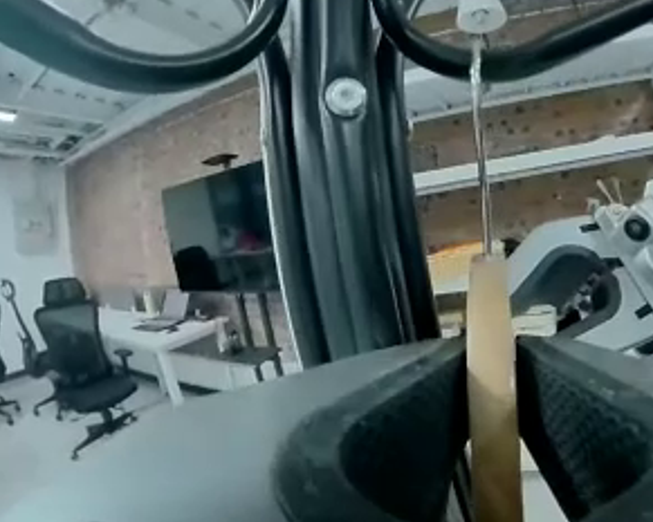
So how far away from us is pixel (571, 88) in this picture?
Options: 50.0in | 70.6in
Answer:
50.0in
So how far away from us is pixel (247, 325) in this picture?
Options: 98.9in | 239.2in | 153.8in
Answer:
98.9in
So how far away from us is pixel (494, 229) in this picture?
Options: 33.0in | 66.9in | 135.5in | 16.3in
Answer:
66.9in
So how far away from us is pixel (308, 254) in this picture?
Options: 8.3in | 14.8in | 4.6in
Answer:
4.6in
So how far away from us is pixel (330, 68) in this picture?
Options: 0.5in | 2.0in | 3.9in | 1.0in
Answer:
3.9in
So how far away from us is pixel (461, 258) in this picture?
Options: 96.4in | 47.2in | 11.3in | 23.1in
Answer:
47.2in
